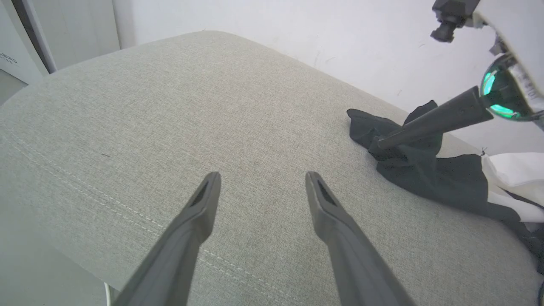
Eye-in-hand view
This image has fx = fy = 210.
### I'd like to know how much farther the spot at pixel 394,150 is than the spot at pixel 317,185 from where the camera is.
14.2 cm

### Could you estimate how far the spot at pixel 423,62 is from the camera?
54.2 cm

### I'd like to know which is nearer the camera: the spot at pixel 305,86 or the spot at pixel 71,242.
the spot at pixel 71,242

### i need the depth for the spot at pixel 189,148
22.2 cm

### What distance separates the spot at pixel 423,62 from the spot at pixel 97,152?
71.1 cm

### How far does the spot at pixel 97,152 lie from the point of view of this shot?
20.4 cm

